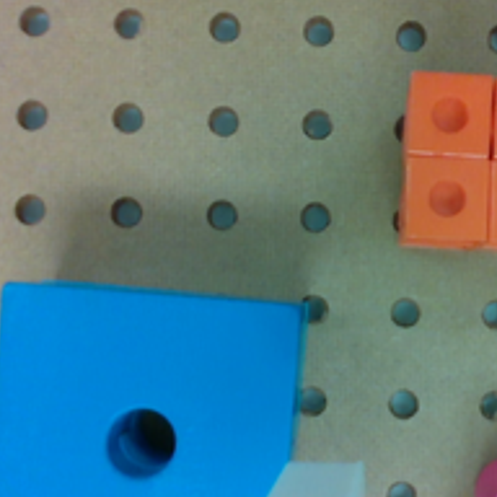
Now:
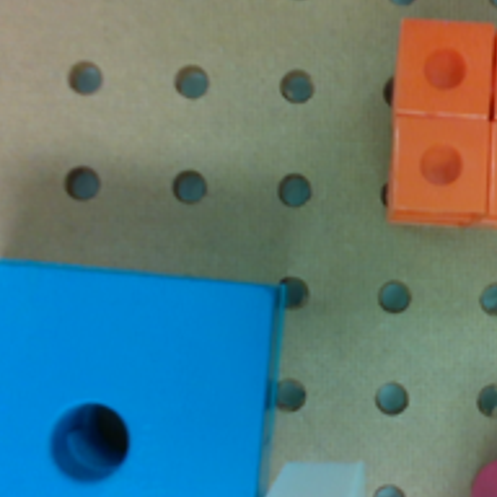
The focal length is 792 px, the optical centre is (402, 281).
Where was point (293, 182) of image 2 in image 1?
[314, 210]
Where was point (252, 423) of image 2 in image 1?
[282, 426]
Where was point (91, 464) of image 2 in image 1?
[142, 463]
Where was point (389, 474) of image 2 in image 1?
[401, 472]
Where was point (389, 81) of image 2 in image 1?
[400, 121]
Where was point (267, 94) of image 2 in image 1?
[291, 131]
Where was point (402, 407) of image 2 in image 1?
[413, 412]
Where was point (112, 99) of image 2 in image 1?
[152, 137]
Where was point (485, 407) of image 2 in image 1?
[487, 412]
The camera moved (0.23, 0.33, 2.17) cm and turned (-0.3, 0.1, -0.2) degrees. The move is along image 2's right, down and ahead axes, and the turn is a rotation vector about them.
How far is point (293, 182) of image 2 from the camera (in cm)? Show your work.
Match in image 1: (314, 210)
Lens distortion: small
Corrected for the turn = (314, 210) rotated by (0.3, -0.1, 0.2) degrees = (313, 205)
Disparity in y = 205 - 182 = 23 px
Pixels from centre = 205 - 281 = -76 px
Depth = (focal length * move down - pixels from centre * move ahead) / disparity = (792 * 0.33 - (-76) * 2.17) / 23 = (261.36 - (-164.92)) / 23 = 426.28 / 23 = 18.5 cm
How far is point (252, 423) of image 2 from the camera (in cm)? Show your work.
Match in image 1: (282, 426)
Lens distortion: small
Corrected for the turn = (282, 426) rotated by (0.3, -0.1, 0.2) degrees = (280, 421)
Disparity in x = 280 - 252 = 28 px
Pixels from centre = 280 - 402 = -122 px
Depth = (focal length * move right - pixels from centre * move ahead) / disparity = (792 * 0.23 - (-122) * 2.17) / 28 = (182.16 - (-264.74)) / 28 = 446.9 / 28 = 16.0 cm
